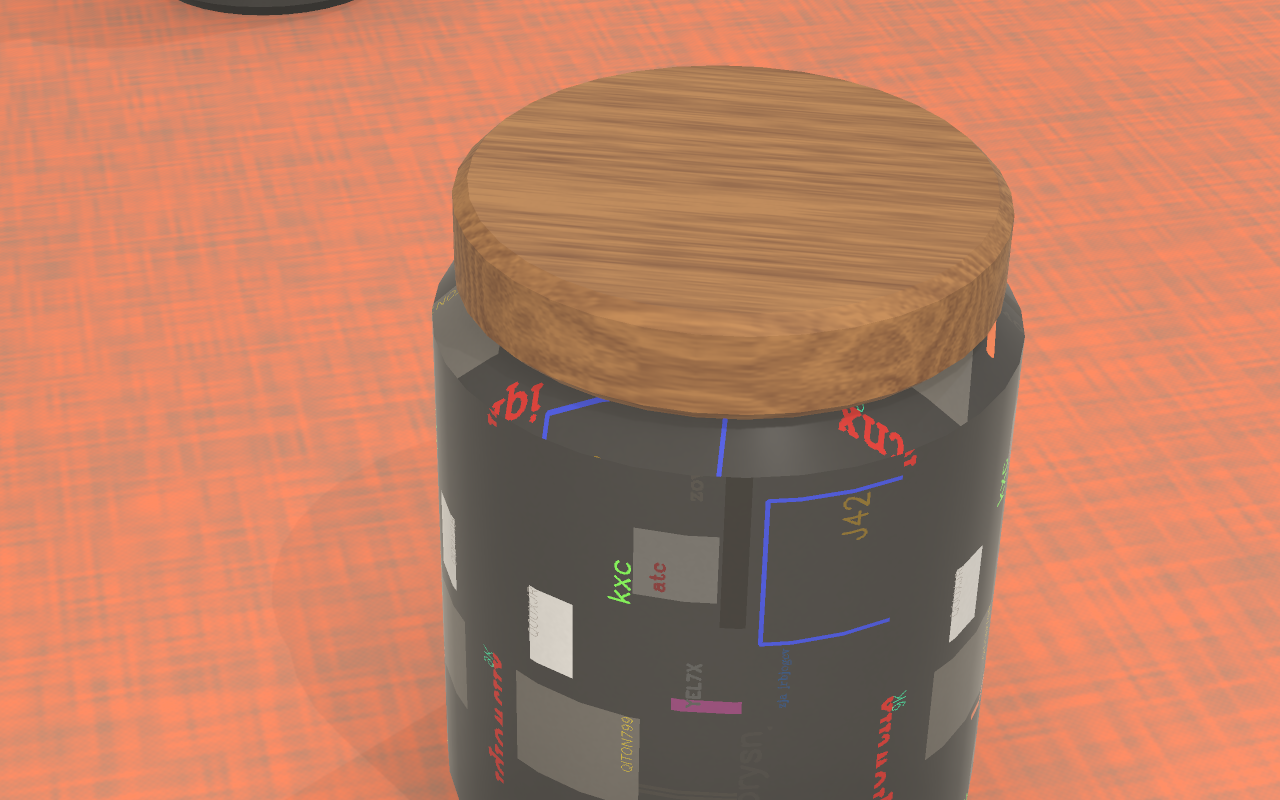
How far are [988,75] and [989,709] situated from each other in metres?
0.239

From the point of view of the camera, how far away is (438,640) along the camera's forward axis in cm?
39.1

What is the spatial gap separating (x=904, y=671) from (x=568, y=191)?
0.253ft

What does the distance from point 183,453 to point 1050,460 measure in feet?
0.522

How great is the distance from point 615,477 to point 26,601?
148mm

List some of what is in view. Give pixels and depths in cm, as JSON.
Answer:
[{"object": "jar", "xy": [722, 442], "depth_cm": 28.8}]

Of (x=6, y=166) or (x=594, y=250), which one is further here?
(x=6, y=166)

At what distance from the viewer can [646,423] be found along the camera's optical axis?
290 millimetres

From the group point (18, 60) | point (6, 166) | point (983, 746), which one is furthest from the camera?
point (18, 60)

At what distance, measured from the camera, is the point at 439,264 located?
0.496 metres

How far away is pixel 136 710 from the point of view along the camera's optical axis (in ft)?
1.230

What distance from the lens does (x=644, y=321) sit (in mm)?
282

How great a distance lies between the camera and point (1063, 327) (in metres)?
0.478

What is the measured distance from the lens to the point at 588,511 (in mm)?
296

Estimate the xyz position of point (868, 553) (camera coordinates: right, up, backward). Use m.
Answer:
(0.029, -0.019, -0.299)

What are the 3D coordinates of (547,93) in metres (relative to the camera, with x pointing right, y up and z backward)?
(-0.022, 0.073, -0.566)

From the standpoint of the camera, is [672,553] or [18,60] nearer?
[672,553]

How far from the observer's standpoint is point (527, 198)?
0.998ft
